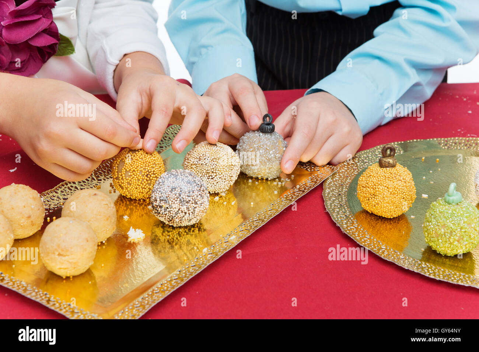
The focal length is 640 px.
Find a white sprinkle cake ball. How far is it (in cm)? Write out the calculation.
Position in the image: (179, 198)
Edge pixels: (151, 194), (209, 202)
Size in the image = √((209 - 151)² + (202 - 194)²) = 59 px
Physical size ≈ 3.9 cm
Distance from the camera = focal length × physical size / size in the image = 640 × 3.9 / 59 = 42.3 cm
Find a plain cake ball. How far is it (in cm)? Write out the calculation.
Position in the image: (68, 246)
Edge pixels: (59, 275), (76, 219)
Size in the image = √((76 - 59)² + (275 - 219)²) = 59 px
Physical size ≈ 3.5 cm
Distance from the camera = focal length × physical size / size in the image = 640 × 3.5 / 59 = 38.0 cm
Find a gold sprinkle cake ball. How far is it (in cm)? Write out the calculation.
Position in the image: (386, 186)
Edge pixels: (386, 217), (387, 144)
Size in the image = √((387 - 386)² + (217 - 144)²) = 73 px
Physical size ≈ 5.0 cm
Distance from the camera = focal length × physical size / size in the image = 640 × 5.0 / 73 = 43.8 cm
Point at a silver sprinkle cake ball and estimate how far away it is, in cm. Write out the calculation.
Position in the image: (262, 151)
Edge pixels: (257, 176), (268, 113)
Size in the image = √((268 - 257)² + (176 - 113)²) = 64 px
Physical size ≈ 5.0 cm
Distance from the camera = focal length × physical size / size in the image = 640 × 5.0 / 64 = 50.0 cm
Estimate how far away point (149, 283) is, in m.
0.385
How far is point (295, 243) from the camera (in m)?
0.420
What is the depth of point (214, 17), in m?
0.642
